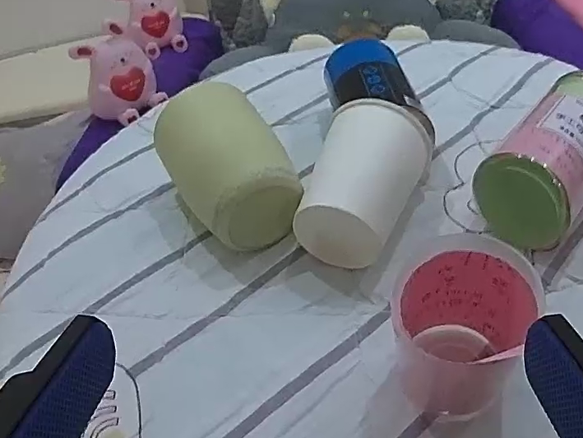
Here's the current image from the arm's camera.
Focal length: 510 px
What's the distance to the pink cup at x=466, y=300 from the camera position? 24.0cm
What's the distance to the white paper cup at x=375, y=155 from the camera position? 29.5cm
is the white paper cup at x=375, y=155 thinner than 2cm across
Return a boolean. False
How far does the white paper cup at x=375, y=155 extend at its longest? 10.5cm
